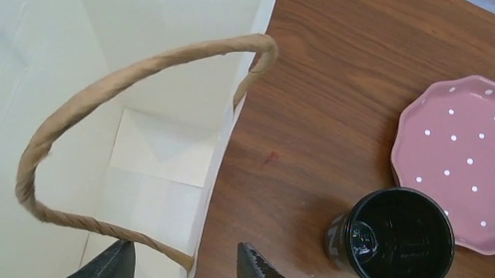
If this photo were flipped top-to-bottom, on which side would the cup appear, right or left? right
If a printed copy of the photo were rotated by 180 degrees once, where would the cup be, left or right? left
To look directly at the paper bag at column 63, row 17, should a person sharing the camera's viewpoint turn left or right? left
